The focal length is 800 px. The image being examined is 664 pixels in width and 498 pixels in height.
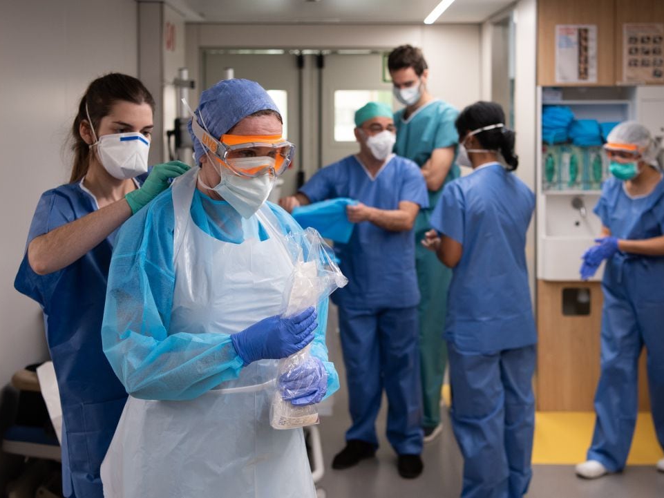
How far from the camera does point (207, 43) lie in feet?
14.6

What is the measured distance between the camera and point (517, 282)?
285 cm

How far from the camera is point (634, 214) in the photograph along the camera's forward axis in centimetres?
347

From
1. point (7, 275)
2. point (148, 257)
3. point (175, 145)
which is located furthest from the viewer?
point (175, 145)

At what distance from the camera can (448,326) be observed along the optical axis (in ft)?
9.48

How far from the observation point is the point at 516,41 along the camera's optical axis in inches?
168

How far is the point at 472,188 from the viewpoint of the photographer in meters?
2.81

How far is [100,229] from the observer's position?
1.72 metres

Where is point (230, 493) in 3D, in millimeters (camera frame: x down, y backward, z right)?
(468, -1526, -194)

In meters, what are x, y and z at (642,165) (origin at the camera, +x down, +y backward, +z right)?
(-0.37, -3.51, 1.36)

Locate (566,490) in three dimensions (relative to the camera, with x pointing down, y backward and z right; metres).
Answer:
(0.98, -3.27, 0.96)

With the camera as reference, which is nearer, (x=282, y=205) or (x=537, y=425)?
(x=282, y=205)

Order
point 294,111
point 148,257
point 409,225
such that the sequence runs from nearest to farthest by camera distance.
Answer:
point 148,257, point 409,225, point 294,111

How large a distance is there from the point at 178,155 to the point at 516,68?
1843mm

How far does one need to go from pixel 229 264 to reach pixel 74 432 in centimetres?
65

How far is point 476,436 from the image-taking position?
9.30 feet

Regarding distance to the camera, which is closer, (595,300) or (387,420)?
(387,420)

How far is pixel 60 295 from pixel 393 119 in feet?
7.60

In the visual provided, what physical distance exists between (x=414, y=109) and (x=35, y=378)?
6.97ft

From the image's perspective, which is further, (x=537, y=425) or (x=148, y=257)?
(x=537, y=425)

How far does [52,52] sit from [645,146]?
2.46m

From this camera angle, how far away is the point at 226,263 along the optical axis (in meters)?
1.55

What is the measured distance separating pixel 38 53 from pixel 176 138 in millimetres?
1105
